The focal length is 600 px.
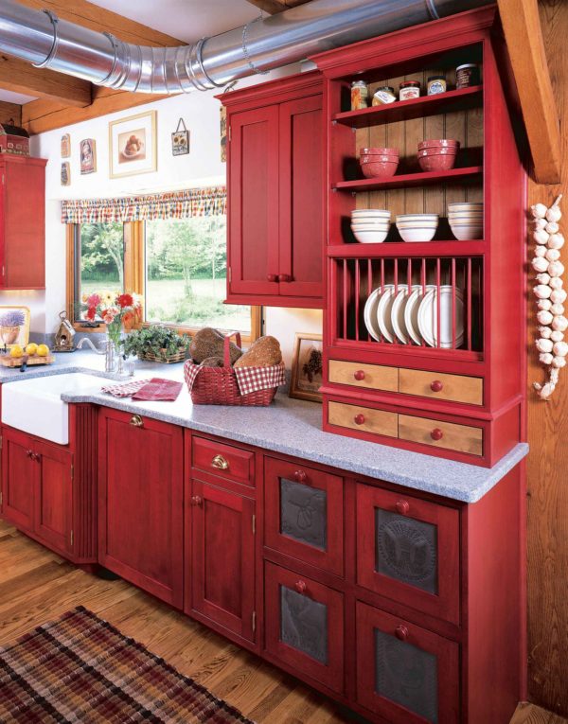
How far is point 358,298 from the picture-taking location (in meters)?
2.14

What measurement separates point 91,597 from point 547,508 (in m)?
2.06

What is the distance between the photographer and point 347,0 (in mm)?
2078

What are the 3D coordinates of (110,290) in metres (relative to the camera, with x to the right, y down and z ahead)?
(-1.29, -0.54, 4.43)

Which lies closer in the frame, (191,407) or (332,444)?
(332,444)

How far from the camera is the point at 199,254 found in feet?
12.8

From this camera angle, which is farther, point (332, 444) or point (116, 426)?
point (116, 426)

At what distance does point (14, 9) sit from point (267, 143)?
1.06m

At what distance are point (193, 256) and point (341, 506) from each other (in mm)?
2430

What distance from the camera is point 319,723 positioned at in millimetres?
2047

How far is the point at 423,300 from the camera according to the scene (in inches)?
76.4

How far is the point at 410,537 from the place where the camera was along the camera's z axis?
70.4 inches

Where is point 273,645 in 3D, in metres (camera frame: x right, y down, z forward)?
(-0.04, 1.04, 2.18)

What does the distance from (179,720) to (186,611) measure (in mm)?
486

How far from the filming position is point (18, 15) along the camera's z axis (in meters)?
2.25

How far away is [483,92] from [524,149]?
1.02 feet

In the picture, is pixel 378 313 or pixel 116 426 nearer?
pixel 378 313

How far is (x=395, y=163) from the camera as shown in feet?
6.68

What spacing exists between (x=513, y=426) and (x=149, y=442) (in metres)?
1.48

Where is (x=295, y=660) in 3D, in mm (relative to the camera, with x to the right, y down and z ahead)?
(42, 1058, 2111)

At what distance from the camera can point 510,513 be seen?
2.00 meters
